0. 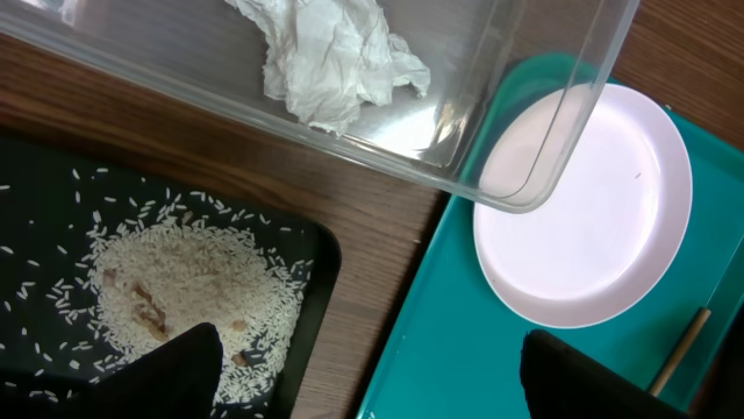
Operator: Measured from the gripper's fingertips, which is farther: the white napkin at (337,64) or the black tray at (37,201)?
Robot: black tray
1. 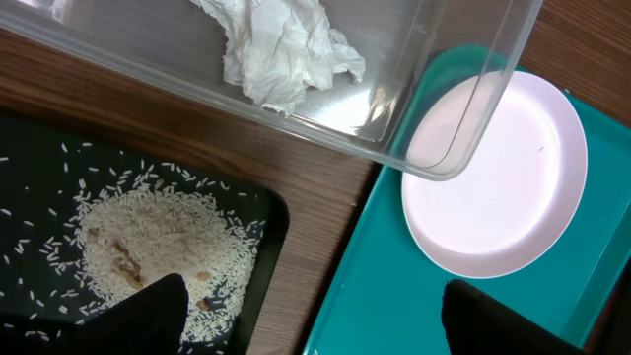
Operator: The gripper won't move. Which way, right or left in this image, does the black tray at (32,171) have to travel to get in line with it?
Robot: right
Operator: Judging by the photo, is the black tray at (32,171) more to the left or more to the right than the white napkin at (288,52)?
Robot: left
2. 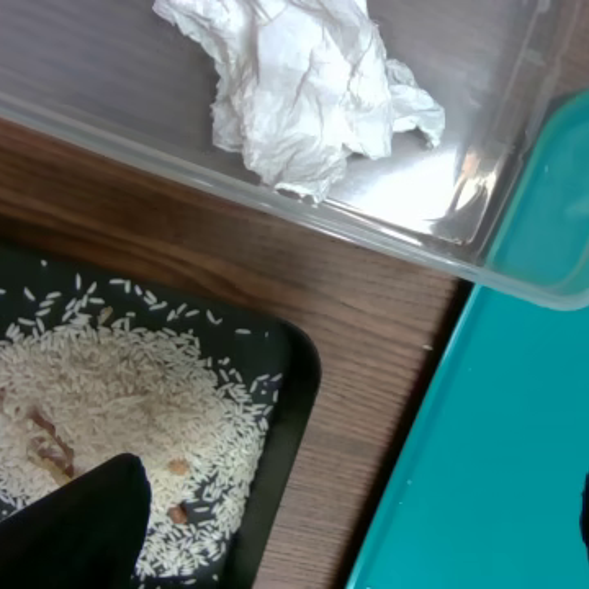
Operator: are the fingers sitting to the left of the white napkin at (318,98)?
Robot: Nope
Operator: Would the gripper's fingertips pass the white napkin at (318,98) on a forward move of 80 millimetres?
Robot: Nope
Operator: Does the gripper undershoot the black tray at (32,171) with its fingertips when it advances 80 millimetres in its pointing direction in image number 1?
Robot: Yep
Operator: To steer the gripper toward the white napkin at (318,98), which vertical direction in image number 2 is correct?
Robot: up
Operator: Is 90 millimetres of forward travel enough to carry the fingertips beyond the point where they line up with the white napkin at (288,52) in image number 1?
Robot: Nope
